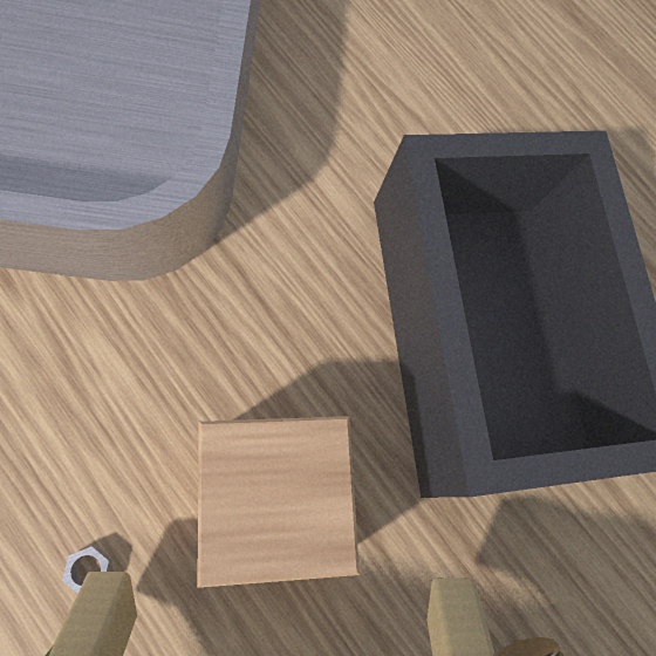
Horizontal and vertical move so the jaws point at the tray at pixel (523, 311)? A rough figure will do. Don't use digits.
Seventy millimetres right, then forty-one millimetres up

If you want to line up with pixel (646, 617), is it a left or a right move?
Right

How far forward until the jaws are level with the tray at pixel (523, 311)? A rough figure will do. Don't use digits.
Seventy-one millimetres

Please check if the fingers are aligned to the block at pixel (275, 500) within 40 millimetres.
Yes

How far off is the nut at pixel (74, 560) from the hand's fingertips? A rough figure will do. Don't use digits.
Fifty-two millimetres

what in-plane offset gets the end effector aligned with pixel (190, 623) in the wrist cam view
A rough figure will do. Don't use digits.
Twenty-four millimetres left, then sixteen millimetres down

For pixel (88, 472), give the up-or-down offset from the gripper's boresight in the wrist image. A rough figure will do. Don't use digits.
Fourteen millimetres up

